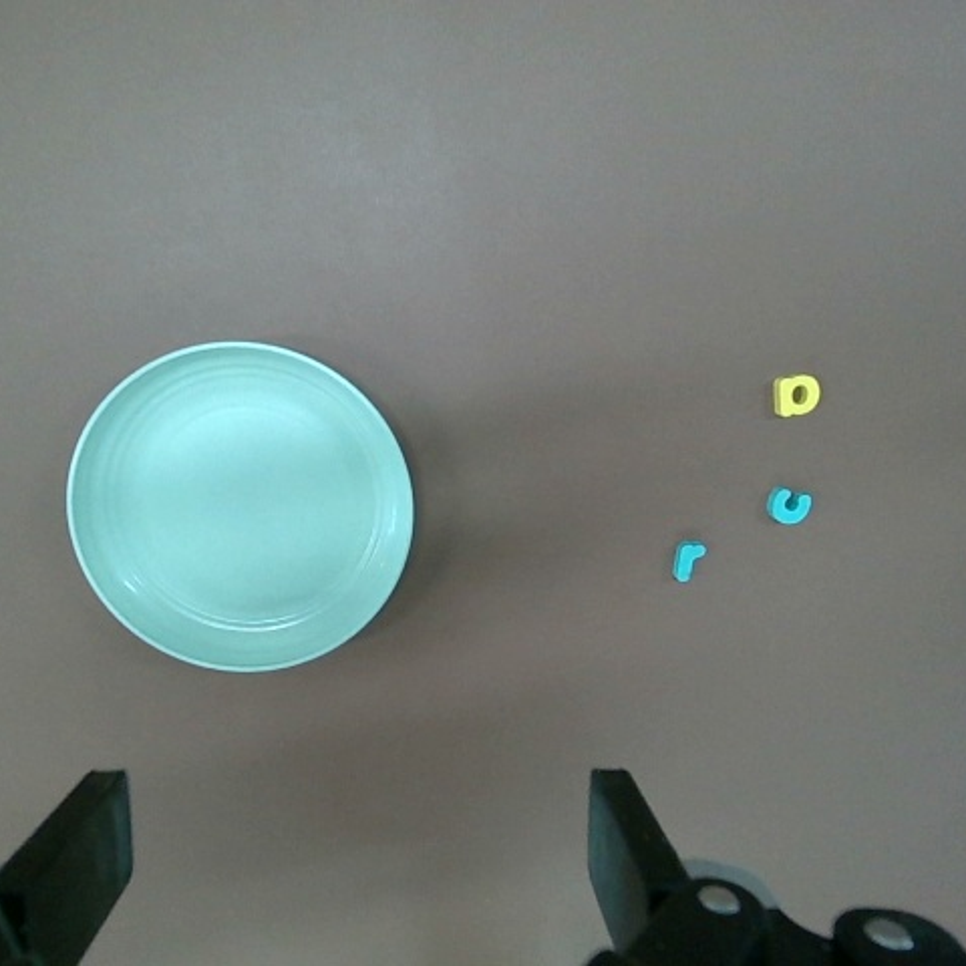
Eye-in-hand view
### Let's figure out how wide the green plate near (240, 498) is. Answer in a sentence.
The real width of the green plate near (240, 498) is roughly 0.196 m.

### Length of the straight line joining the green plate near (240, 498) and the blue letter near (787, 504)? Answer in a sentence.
The real-world distance between the green plate near (240, 498) and the blue letter near (787, 504) is approximately 0.342 m.

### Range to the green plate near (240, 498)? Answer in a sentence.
The depth of the green plate near (240, 498) is 0.467 m.

